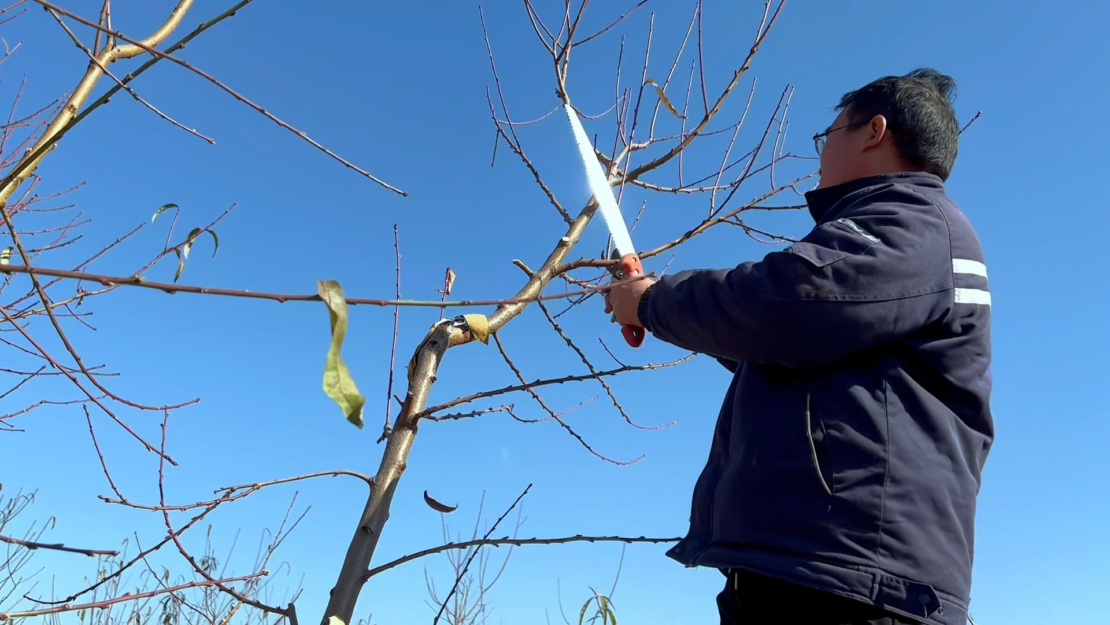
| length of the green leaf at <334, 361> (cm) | 12.8 |
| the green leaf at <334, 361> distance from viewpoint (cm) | 71.2 |
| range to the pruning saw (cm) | 163.5 |
